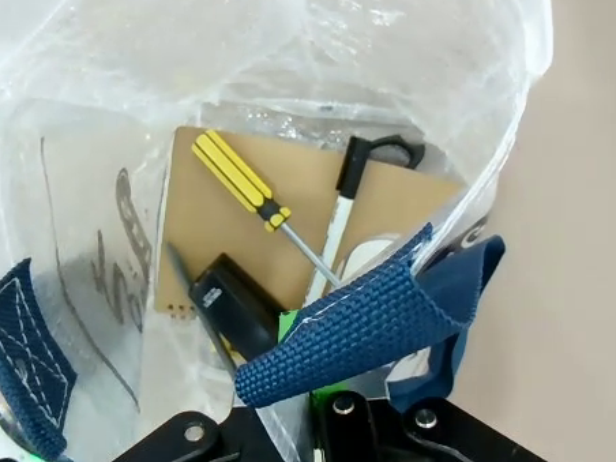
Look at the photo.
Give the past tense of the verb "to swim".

Swam

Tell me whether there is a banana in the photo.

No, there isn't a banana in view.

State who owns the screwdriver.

I can't tell from the photo who owns the screwdriver.

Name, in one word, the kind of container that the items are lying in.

Bag

In three-dimensional space, how far apart are pixel x=540, y=277 and pixel x=549, y=337, in centimeters?

4.9 centimetres

